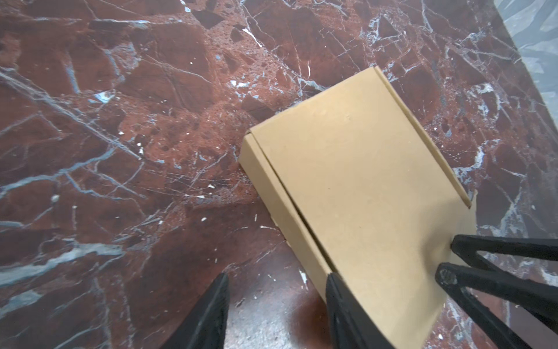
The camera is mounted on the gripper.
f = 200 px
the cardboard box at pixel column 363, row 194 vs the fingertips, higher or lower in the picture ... higher
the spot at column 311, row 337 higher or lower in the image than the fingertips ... lower
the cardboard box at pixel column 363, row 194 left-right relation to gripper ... right
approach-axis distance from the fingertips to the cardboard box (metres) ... 0.06
